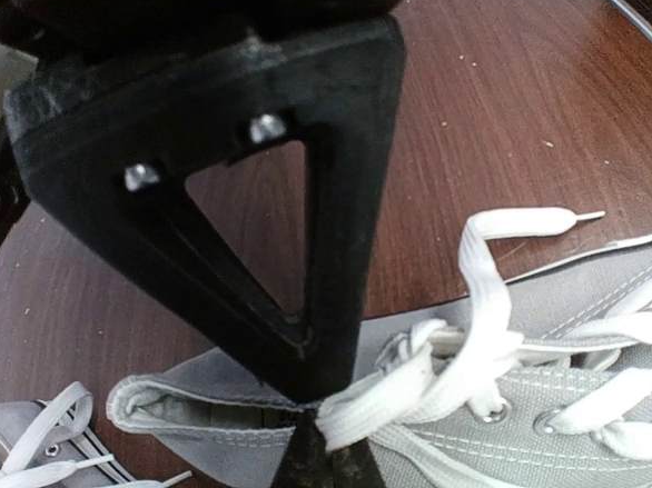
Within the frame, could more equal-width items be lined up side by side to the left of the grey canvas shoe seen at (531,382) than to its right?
yes
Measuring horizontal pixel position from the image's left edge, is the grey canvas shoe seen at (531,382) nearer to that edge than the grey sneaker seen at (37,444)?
no
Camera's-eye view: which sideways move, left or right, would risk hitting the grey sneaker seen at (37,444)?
left
